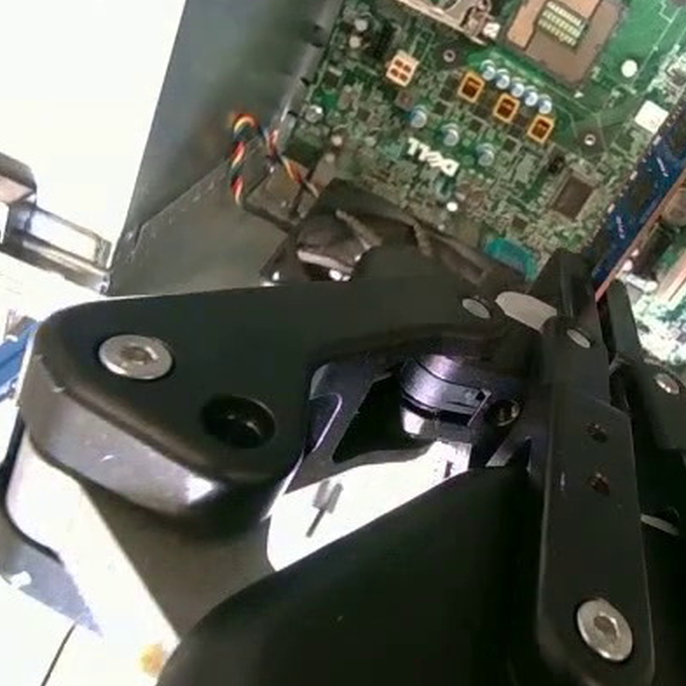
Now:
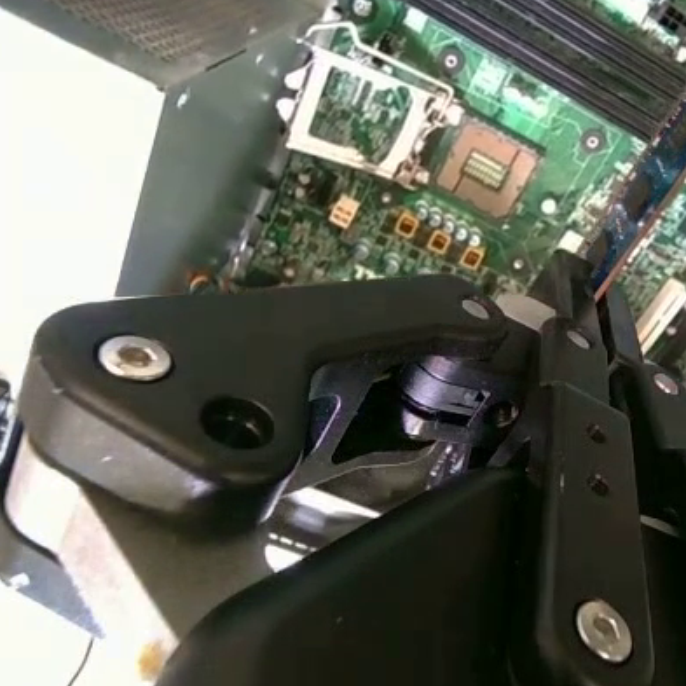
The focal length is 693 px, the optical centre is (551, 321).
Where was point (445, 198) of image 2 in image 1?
[515, 57]
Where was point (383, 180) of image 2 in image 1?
[447, 32]
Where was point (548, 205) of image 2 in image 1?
[629, 67]
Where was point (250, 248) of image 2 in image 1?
[292, 118]
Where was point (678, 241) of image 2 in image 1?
out of view
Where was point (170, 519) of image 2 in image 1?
on the gripper
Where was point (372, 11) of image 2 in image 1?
out of view
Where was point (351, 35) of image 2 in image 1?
out of view
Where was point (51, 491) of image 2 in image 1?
on the gripper
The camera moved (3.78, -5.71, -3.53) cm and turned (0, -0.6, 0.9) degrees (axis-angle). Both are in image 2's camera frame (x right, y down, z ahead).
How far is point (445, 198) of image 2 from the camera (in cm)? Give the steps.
Same point in image 1: (515, 57)
Lens distortion: small
With the camera's turn undone = (515, 57) rotated by (0, 0.6, -0.9) degrees = (518, 58)
Shift in y = 58 - 198 = -140 px
Pixels from centre = 58 - 321 = -263 px
Depth = (focal length * move down - pixels from centre * move ahead) / shift = (693 * (-5.71) - (-263) * (-3.53)) / (-140) = (-3957.03 - 928.39) / (-140) = -4885.42 / (-140) = 34.9 cm
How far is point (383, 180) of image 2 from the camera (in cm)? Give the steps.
Same point in image 1: (447, 32)
Lens distortion: small
With the camera's turn undone = (447, 32) rotated by (0, 0.6, -0.9) degrees = (450, 34)
Shift in y = 34 - 180 = -146 px
Pixels from centre = 34 - 321 = -287 px
Depth = (focal length * move down - pixels from centre * move ahead) / shift = (693 * (-5.71) - (-287) * (-3.53)) / (-146) = (-3957.03 - 1013.11) / (-146) = -4970.14 / (-146) = 34.0 cm
